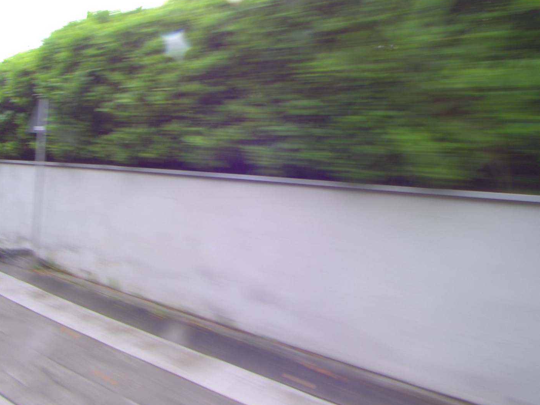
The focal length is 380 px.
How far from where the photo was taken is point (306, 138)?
386 cm

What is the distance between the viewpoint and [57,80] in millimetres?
5340

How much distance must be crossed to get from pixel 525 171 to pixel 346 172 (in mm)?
1687

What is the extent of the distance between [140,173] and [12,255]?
3006mm

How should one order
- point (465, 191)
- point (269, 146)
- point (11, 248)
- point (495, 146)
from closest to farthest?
point (495, 146) → point (465, 191) → point (269, 146) → point (11, 248)

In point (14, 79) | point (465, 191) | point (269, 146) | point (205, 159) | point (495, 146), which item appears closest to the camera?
point (495, 146)

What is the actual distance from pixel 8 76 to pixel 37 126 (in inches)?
38.5

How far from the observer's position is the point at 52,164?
6.69m

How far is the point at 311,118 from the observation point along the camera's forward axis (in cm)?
385

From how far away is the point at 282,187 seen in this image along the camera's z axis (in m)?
4.10

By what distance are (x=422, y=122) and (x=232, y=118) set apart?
203 centimetres

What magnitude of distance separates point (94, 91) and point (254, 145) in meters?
2.58

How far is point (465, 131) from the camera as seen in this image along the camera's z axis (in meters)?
3.29

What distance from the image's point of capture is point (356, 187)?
3.72 m

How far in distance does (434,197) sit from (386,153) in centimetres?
55

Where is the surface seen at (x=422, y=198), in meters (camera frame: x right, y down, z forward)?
(1.36, -0.04, 3.50)

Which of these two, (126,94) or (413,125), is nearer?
(413,125)

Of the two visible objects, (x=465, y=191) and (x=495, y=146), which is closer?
(x=495, y=146)

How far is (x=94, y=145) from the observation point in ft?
19.0

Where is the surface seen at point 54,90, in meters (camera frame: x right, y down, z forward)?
(-3.26, -1.62, 5.63)

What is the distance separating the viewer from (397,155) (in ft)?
11.6

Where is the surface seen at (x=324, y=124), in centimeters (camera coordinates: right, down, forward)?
(53, -73, 377)

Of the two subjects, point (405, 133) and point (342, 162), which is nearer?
point (405, 133)
